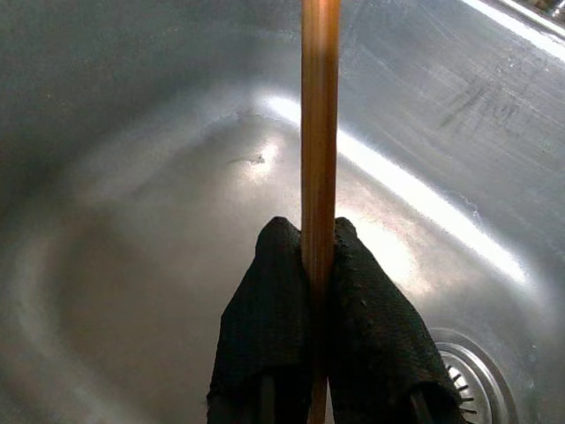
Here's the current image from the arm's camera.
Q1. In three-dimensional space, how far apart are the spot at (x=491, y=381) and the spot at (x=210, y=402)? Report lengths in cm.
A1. 32.9

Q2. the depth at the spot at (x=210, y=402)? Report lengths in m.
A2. 0.056

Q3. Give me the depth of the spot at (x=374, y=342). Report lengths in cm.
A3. 6.0

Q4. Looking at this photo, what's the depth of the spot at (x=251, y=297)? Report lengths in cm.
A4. 6.7

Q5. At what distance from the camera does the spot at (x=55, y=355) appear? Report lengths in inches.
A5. 9.3

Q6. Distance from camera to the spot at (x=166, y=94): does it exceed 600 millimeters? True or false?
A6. false

